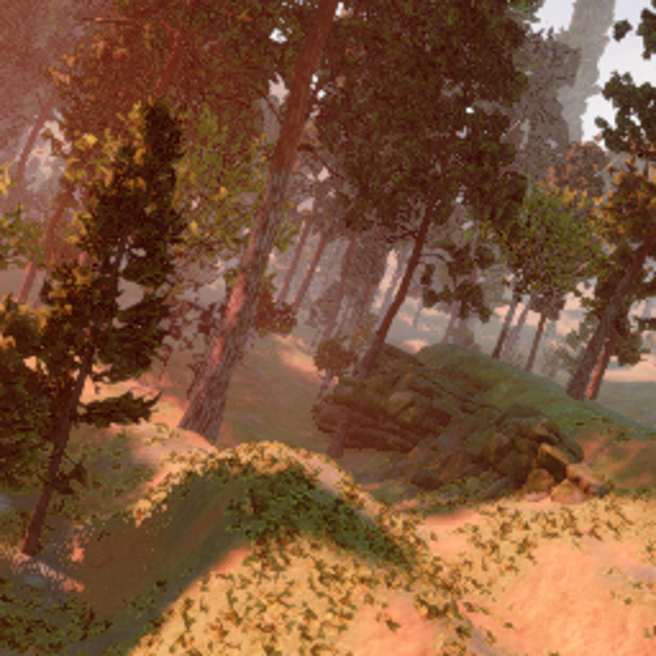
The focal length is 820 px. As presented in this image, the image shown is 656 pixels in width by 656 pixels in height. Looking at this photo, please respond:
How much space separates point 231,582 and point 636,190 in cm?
4325

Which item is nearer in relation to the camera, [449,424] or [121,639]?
[121,639]

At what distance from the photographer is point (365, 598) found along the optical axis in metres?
22.6

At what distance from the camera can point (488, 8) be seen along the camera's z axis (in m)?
42.5

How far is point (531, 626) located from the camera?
2604cm

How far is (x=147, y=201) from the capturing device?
2806 cm

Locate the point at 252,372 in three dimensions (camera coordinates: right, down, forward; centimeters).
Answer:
(-536, 319, 6175)

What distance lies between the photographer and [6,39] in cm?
6665

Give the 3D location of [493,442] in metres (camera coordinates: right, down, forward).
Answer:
(7.42, 4.97, 36.04)

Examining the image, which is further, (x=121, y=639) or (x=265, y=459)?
(x=265, y=459)

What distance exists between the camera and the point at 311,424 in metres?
56.2

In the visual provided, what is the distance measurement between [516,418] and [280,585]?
17914 mm

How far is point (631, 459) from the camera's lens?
106 feet

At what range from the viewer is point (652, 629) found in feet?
81.5

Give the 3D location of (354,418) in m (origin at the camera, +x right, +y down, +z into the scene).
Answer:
(1.78, 5.28, 48.87)

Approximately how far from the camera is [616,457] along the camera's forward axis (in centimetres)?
3292

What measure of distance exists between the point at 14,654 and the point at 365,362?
2799 cm

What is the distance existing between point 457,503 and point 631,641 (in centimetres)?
1022

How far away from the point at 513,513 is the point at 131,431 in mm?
17588

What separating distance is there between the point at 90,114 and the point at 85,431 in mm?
24464

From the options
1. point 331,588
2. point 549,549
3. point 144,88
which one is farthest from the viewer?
point 144,88

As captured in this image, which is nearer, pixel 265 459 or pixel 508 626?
pixel 508 626

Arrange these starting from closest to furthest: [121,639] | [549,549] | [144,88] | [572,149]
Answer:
[121,639] → [549,549] → [144,88] → [572,149]
